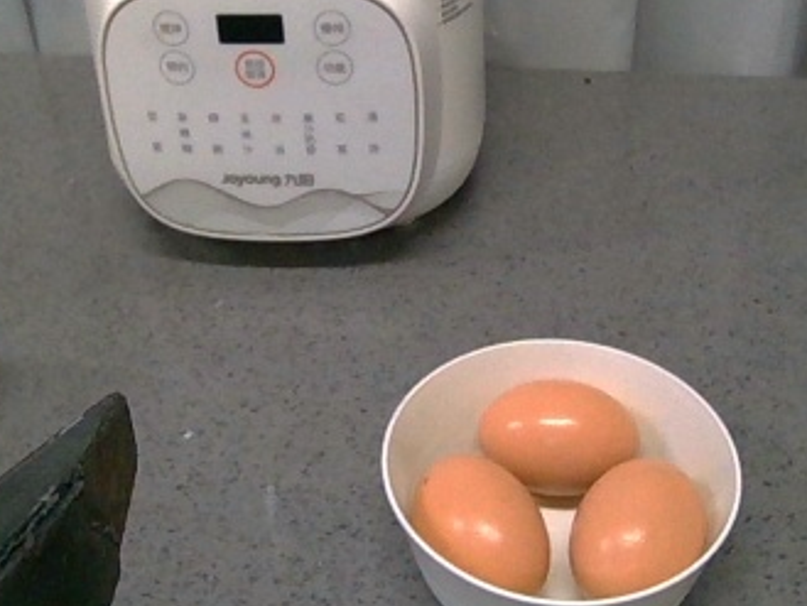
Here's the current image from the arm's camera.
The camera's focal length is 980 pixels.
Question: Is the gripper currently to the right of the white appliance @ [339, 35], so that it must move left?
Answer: yes

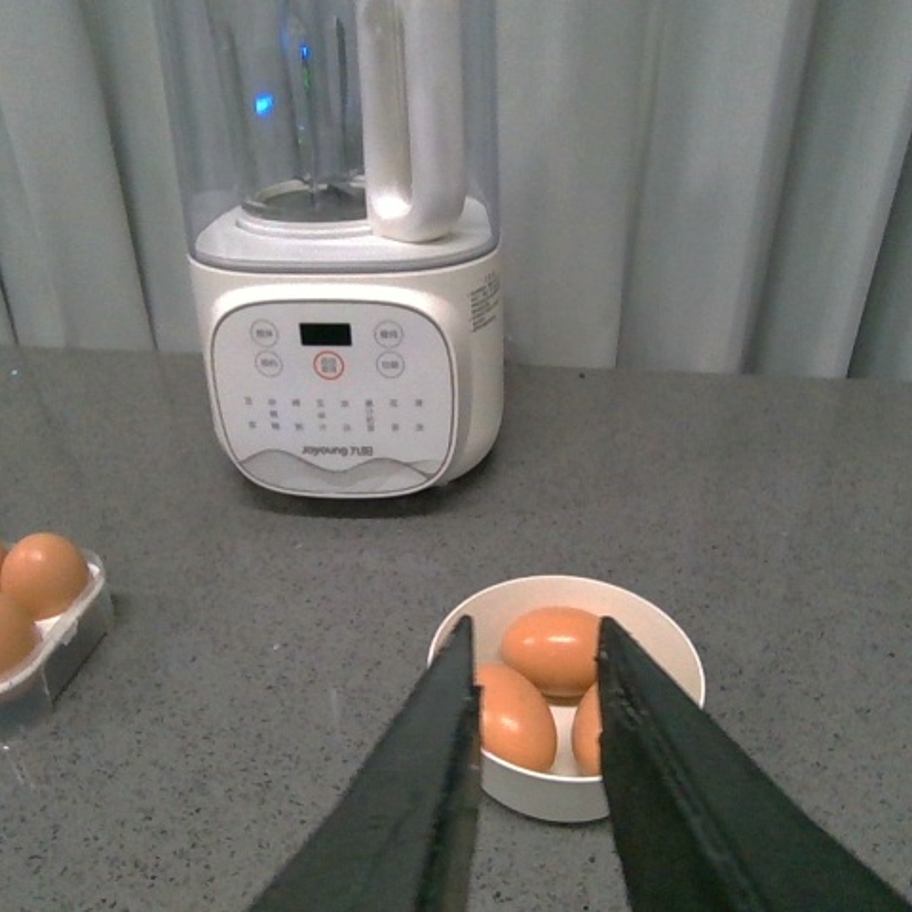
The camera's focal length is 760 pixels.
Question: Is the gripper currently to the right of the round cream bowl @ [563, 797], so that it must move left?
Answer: no

